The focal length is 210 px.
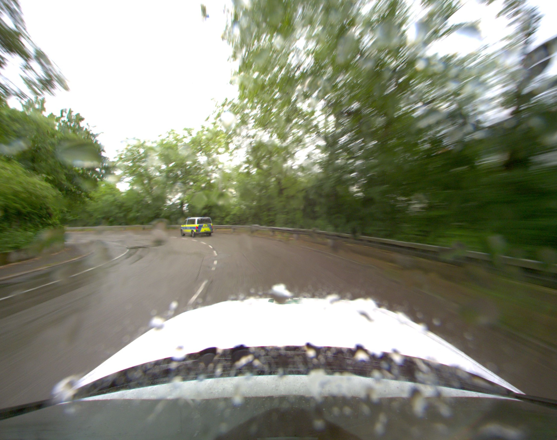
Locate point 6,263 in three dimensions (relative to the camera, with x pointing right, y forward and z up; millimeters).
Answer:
(-11463, 8658, -1817)

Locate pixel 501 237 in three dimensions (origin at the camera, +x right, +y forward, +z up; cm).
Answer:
(544, 517, -46)

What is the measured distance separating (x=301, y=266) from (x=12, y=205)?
45.0 ft

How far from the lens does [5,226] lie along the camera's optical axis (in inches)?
381

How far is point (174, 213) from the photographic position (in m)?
31.5

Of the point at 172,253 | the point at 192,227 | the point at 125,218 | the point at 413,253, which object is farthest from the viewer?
the point at 125,218

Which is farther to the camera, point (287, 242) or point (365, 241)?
point (287, 242)

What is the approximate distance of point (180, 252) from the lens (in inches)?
432

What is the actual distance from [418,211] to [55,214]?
20898 mm

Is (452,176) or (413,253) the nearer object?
(413,253)

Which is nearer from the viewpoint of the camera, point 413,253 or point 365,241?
point 413,253

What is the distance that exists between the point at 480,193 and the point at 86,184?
2455cm

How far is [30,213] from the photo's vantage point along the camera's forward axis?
38.6 ft

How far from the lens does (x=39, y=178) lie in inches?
471

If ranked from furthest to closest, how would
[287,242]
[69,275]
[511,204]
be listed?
[287,242], [69,275], [511,204]

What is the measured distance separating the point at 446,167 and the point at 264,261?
22.1 feet

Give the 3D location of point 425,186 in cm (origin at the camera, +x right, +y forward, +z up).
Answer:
(531, 772, 117)

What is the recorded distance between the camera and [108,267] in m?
7.84

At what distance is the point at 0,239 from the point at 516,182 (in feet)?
59.9

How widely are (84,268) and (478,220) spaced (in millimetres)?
13858

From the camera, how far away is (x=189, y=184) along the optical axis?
32.9m

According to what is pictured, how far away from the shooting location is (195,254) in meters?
10.1

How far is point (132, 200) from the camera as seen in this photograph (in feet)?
115
